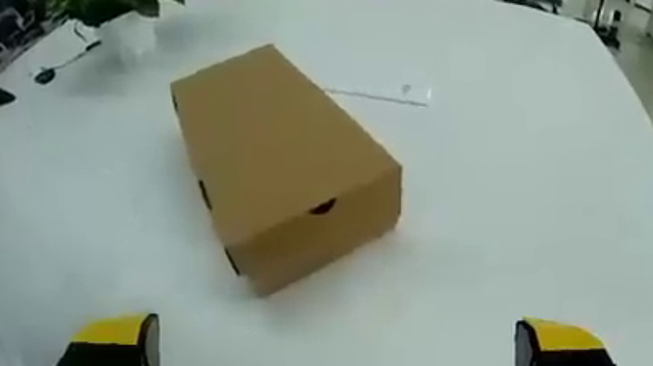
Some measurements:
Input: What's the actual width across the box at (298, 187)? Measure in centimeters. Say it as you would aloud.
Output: Fifteen centimetres.
